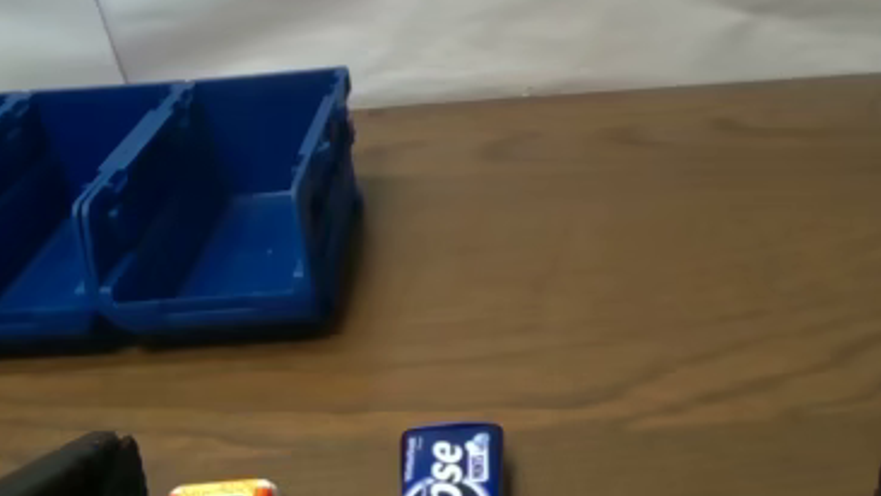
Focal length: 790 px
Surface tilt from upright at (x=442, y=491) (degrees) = 89
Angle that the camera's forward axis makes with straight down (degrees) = 57
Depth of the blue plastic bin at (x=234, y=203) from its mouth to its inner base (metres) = 0.077
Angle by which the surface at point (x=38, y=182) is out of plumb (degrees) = 2
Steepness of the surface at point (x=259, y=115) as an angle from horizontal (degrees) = 88
